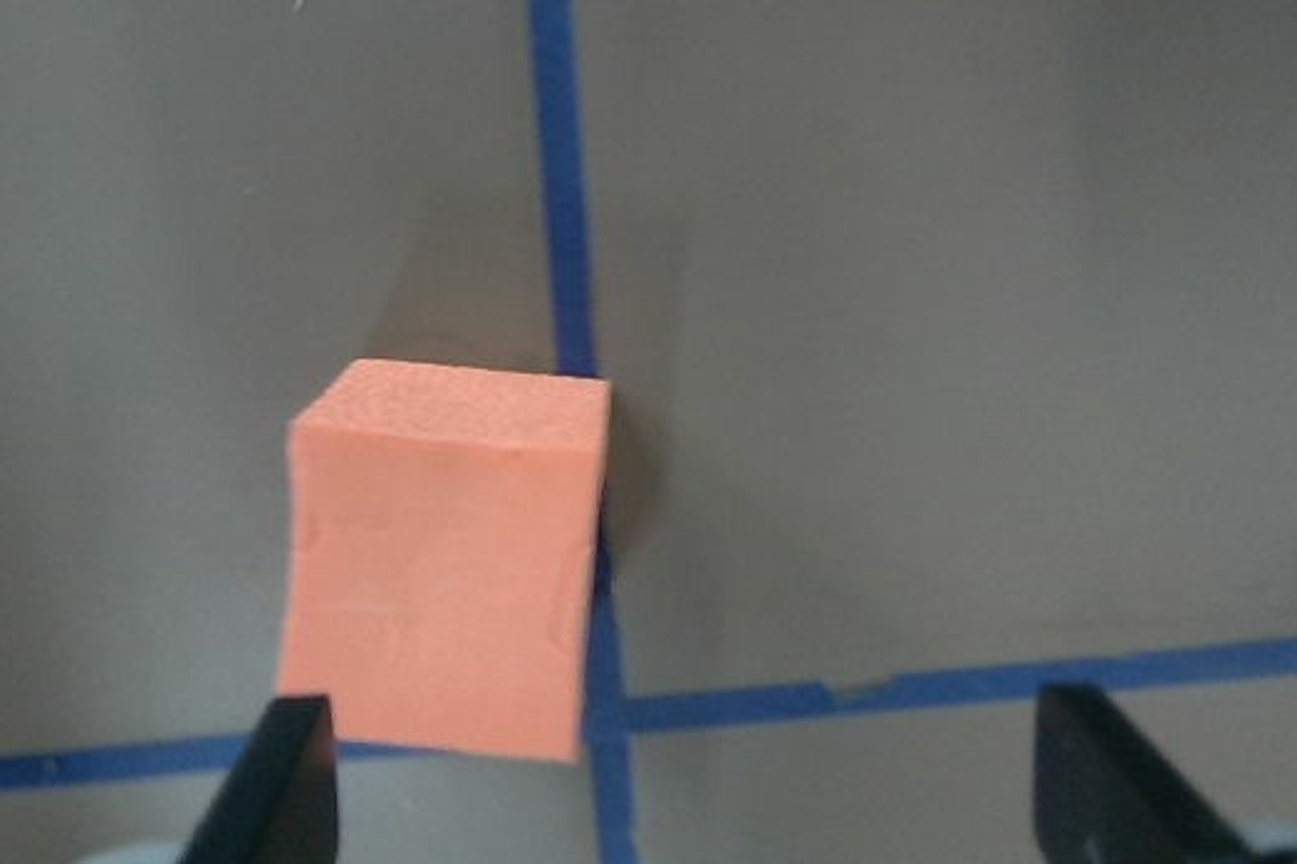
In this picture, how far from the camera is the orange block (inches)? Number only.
8.4
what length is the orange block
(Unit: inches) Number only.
3.1
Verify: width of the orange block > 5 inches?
no
